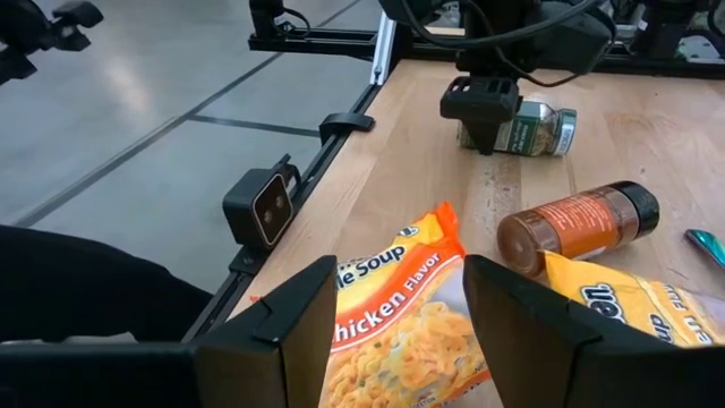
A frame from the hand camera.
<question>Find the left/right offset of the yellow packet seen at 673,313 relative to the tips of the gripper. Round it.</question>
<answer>Right by 6 inches.</answer>
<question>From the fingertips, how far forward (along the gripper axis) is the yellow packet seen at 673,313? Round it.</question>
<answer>2 inches.</answer>
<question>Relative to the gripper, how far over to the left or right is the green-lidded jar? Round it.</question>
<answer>Right by 6 inches.</answer>
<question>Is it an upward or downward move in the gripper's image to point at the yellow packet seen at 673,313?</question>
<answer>Down.</answer>
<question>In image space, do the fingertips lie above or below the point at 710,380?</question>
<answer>Above.</answer>
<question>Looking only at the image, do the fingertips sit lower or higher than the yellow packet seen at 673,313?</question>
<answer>Higher.</answer>
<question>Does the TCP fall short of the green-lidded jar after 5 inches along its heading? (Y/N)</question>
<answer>Y.</answer>
